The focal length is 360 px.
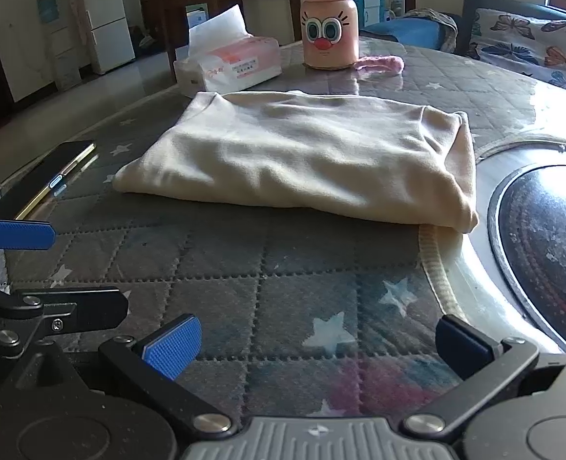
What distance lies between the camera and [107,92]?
10.606 feet

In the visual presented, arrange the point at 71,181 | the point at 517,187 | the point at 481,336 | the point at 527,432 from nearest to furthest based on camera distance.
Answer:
the point at 527,432 < the point at 481,336 < the point at 517,187 < the point at 71,181

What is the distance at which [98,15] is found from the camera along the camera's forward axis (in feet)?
10.894

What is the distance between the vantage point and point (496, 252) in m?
0.199

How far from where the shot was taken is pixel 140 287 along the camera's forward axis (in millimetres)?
216

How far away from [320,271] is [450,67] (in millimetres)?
443

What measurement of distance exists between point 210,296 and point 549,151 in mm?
330

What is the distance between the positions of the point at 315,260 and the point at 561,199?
20.6cm

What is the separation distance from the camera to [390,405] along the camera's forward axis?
14.2cm

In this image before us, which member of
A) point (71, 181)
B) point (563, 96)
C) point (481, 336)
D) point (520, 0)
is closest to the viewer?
point (481, 336)

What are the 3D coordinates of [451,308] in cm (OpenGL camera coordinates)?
(8.8, -4.2, -17.3)

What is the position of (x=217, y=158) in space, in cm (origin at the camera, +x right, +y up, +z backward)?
(-5.1, 5.5, -27.3)

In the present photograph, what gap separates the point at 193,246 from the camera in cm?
23.7

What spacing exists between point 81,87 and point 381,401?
4.683 metres

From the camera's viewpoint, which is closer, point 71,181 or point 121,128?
point 71,181

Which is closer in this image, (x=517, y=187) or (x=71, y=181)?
(x=517, y=187)

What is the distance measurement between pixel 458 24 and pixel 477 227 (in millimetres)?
1774

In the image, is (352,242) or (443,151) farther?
(443,151)

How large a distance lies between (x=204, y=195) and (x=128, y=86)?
11.766 feet

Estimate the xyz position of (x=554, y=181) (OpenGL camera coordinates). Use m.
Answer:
(0.230, 0.042, -0.245)

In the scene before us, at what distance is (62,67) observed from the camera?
3.574 metres

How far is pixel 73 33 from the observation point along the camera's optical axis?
11.397 feet

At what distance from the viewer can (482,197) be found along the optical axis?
0.242 meters
